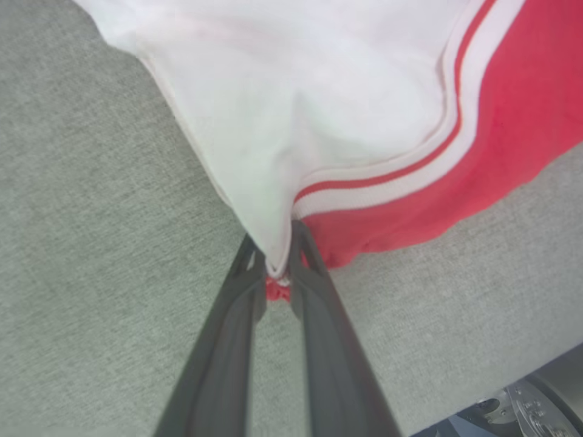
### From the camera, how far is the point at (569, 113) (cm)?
11.6

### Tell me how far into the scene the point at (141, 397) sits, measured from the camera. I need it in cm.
13.7

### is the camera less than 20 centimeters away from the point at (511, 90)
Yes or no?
Yes

